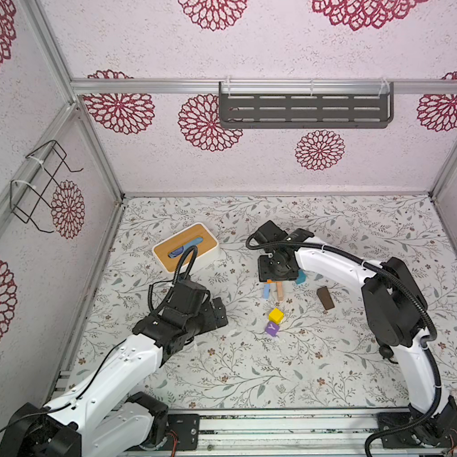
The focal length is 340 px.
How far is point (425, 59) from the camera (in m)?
0.912
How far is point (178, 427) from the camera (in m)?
0.755
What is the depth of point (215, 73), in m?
0.933
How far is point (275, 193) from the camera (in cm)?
125.8
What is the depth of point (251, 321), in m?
0.931
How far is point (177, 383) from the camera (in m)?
0.822
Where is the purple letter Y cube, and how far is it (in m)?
(271, 328), 0.903 m
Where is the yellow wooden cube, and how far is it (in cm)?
(276, 316), 92.1 cm
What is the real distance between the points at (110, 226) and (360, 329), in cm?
91.2
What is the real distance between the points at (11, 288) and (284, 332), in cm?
66.0
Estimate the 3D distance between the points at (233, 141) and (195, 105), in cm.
17.0
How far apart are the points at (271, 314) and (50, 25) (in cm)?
93.3
